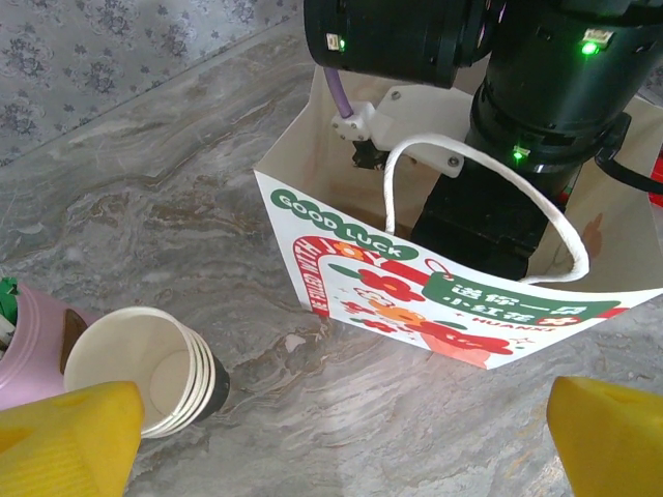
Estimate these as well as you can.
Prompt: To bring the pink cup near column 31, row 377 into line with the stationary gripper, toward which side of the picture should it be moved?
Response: right

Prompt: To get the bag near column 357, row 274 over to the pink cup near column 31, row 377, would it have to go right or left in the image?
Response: left

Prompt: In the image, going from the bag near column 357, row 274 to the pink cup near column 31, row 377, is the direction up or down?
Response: down

